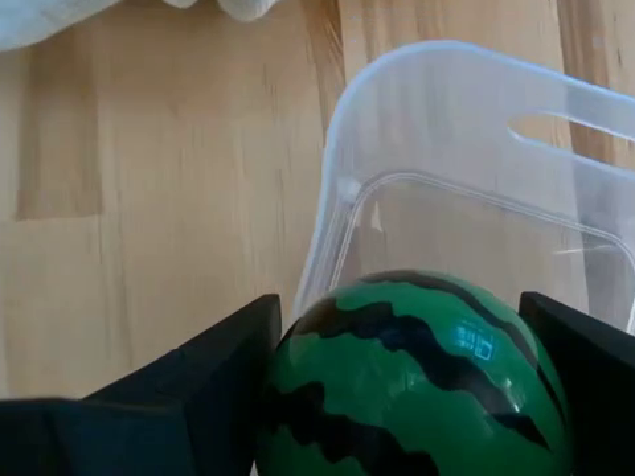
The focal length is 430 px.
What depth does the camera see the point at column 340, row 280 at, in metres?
Close to 0.163 m.
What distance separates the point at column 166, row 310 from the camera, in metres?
Depth: 0.166 m.
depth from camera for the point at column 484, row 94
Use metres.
0.163 m or so.
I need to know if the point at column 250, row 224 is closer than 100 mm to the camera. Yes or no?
no
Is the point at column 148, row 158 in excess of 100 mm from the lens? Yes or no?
yes
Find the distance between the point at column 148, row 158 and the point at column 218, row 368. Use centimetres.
Around 11.8 cm.
